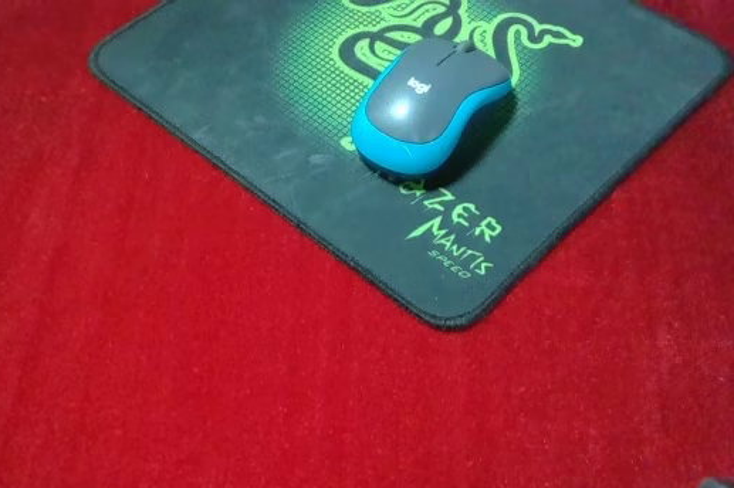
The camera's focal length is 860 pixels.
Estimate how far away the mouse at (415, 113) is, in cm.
44.9
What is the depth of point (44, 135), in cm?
47.4
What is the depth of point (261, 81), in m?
0.482
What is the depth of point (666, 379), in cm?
38.0
